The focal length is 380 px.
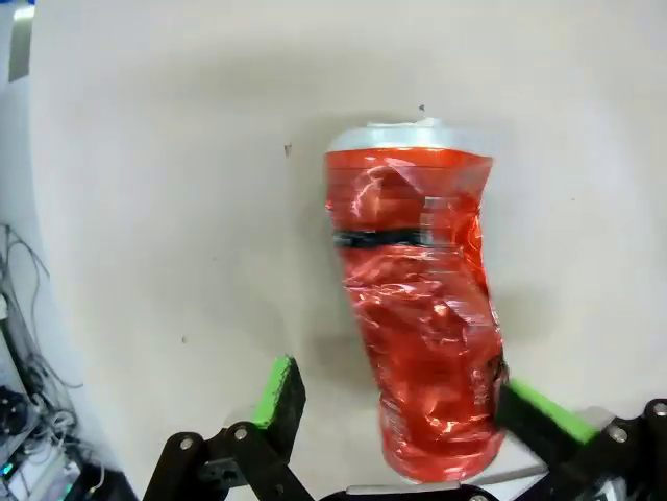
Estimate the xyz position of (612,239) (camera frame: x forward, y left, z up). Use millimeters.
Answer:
(141, -128, 8)

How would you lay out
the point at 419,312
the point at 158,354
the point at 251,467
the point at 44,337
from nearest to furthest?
1. the point at 251,467
2. the point at 419,312
3. the point at 158,354
4. the point at 44,337

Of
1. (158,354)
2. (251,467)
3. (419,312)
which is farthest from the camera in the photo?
(158,354)

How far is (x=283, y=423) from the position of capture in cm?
10.8

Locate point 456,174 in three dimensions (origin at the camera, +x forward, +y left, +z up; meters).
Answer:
(0.096, -0.033, 0.022)

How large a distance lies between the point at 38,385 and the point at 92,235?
5.762ft

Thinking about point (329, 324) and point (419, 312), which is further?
point (329, 324)

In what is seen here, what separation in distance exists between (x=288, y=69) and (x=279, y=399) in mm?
114

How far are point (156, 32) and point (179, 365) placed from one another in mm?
151

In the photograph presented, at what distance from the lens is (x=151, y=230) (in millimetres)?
148

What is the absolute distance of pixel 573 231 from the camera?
0.462 ft

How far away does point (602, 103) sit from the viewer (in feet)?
0.40

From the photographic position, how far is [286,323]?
159 mm

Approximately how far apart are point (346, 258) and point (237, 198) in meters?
0.06

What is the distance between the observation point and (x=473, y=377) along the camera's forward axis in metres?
0.11

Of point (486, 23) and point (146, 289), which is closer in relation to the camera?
point (486, 23)

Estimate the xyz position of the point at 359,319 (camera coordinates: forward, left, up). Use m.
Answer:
(0.115, -0.008, -0.019)

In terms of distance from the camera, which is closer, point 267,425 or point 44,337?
point 267,425

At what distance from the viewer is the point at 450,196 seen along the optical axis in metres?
0.10

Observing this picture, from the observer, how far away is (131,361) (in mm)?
170

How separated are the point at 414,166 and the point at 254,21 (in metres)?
0.09

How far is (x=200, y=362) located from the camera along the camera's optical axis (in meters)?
0.17

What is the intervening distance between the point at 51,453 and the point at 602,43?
2.07 metres
